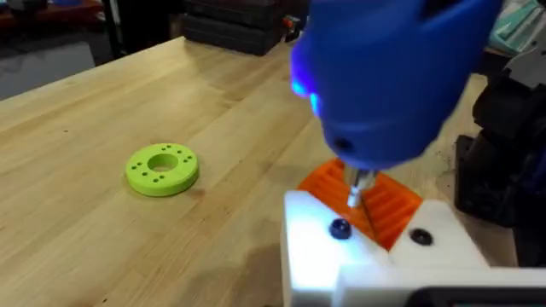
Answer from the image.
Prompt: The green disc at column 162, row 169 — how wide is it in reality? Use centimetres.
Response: I'd estimate 8.8 centimetres.

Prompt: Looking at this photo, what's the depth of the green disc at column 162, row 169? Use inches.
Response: 16.3 inches or so.

